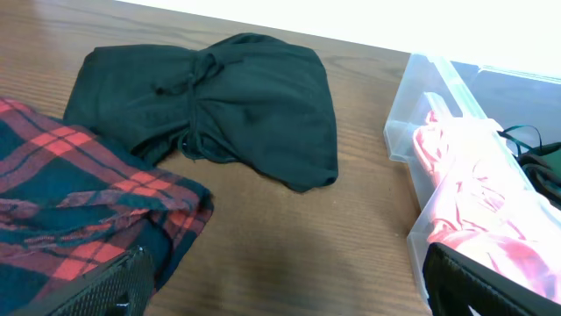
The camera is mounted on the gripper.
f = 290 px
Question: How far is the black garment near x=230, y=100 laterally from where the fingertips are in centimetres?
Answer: 5.0cm to the left

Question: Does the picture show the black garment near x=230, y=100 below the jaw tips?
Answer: no

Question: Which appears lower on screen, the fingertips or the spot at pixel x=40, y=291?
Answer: the spot at pixel x=40, y=291

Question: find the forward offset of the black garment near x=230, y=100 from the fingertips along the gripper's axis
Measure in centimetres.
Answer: 20.9cm

